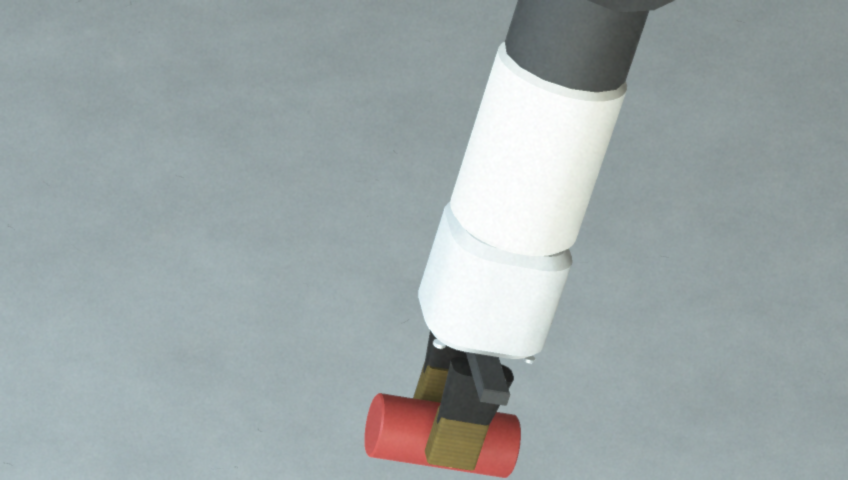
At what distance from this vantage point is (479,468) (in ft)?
4.004

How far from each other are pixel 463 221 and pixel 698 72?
792mm

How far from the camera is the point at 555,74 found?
112.5 centimetres

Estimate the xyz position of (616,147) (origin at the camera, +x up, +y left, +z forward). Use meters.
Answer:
(0.056, -0.117, 1.851)

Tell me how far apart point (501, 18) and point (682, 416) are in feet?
1.444

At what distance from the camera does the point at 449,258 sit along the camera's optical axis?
1.168 metres

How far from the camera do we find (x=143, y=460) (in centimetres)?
157.0

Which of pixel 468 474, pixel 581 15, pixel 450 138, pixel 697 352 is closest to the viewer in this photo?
pixel 581 15

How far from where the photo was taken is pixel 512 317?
117.1 centimetres

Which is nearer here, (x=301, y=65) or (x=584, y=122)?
(x=584, y=122)

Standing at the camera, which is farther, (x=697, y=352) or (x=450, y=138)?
(x=450, y=138)

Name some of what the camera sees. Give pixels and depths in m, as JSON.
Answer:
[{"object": "cylinder", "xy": [412, 428], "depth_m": 1.208}]

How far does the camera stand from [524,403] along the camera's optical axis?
5.333ft

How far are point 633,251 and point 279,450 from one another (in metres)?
0.281

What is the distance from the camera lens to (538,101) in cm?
112.9

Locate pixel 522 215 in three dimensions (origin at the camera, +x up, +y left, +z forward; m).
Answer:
(0.009, -0.037, 1.150)

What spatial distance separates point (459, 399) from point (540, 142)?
0.377ft

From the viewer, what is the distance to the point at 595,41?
1.119 meters
